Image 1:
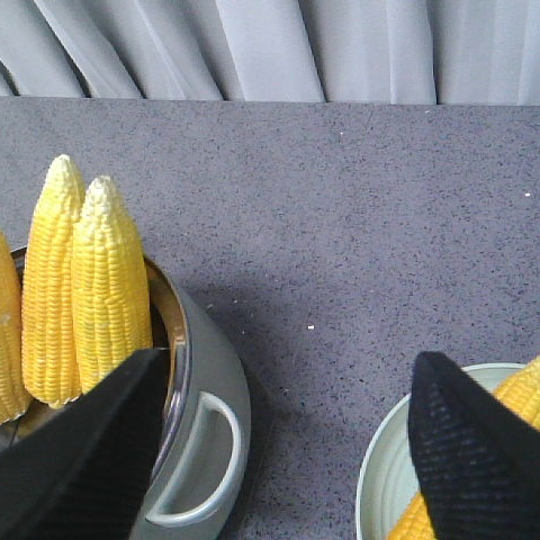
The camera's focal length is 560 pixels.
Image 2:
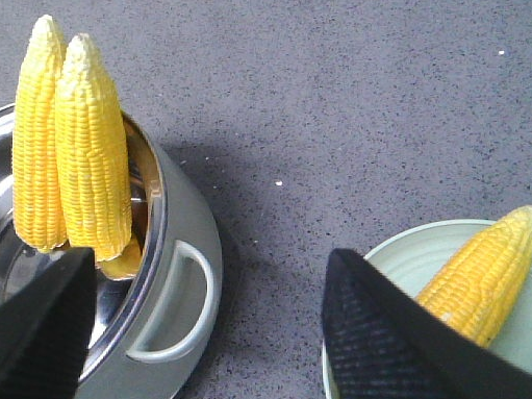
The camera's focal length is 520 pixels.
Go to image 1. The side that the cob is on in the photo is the left.
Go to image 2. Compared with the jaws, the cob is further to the right in the image.
